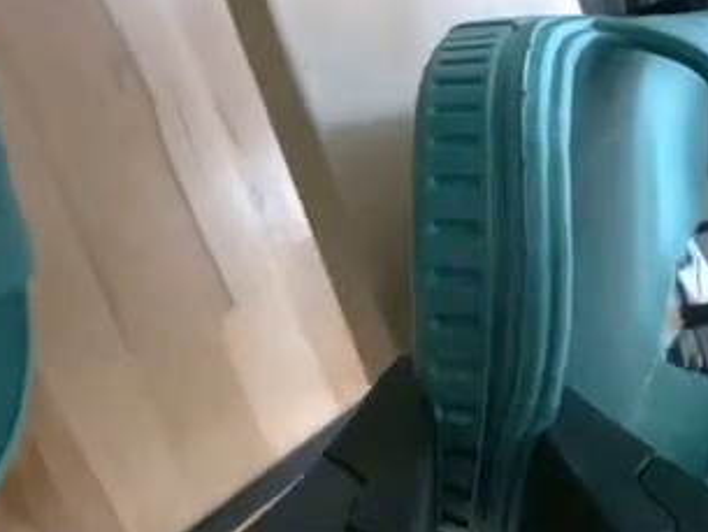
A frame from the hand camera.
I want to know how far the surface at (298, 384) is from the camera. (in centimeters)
34.0 centimeters

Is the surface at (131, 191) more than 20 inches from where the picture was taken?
No

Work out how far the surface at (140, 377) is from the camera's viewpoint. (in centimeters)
28.6 centimeters

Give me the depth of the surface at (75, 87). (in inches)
11.6 inches

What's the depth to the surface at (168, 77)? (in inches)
12.9 inches

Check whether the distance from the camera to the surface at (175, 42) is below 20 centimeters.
No

